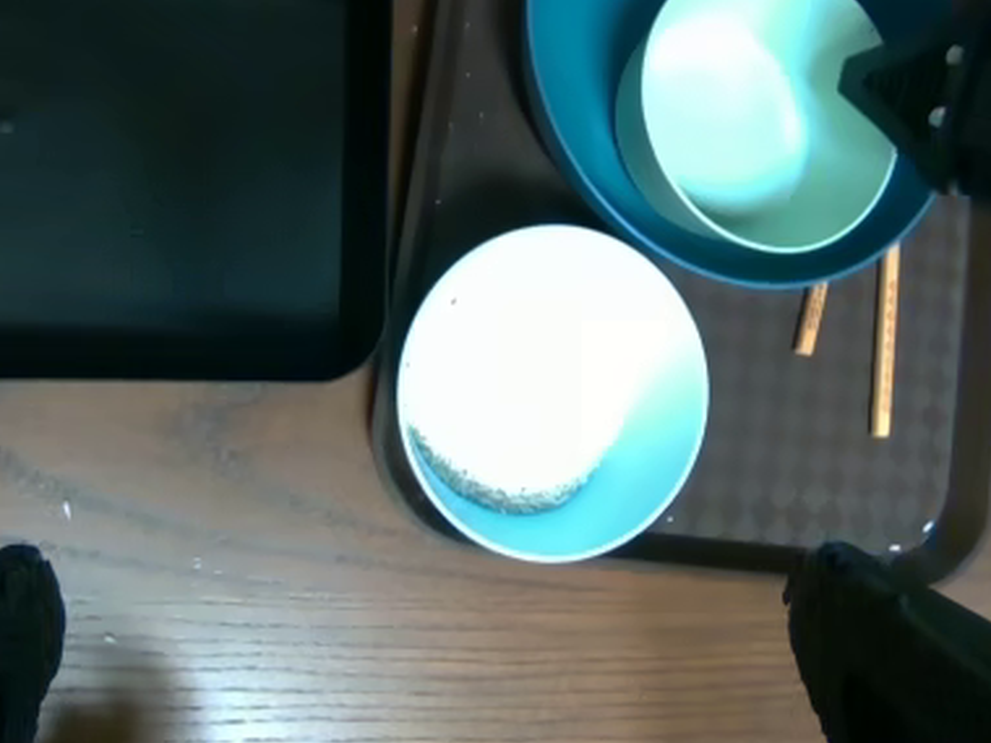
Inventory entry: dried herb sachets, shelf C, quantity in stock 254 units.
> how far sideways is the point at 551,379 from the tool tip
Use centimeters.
5.2 centimeters right
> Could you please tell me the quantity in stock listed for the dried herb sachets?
254 units.
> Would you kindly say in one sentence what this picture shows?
It shows an overhead view of blue and pale green-blue bowl-like containers on a dark tray, resting on a wooden surface beside a black rectangular object.
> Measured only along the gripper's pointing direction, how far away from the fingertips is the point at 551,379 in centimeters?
Approx. 21.9 centimeters
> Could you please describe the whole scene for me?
Seen from above, a wooden surface holds a dark brown tray and, to its left, a black rectangular object with a rounded corner. Round open containers in blue and pale green-blue tones sit on the brown tray, one of them nested inside another, with two thin wooden sticks poking out nearby. Dark, blurry shapes, probably parts of the gripper, show at the edges of the picture.
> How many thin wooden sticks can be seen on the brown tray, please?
Two sticks.
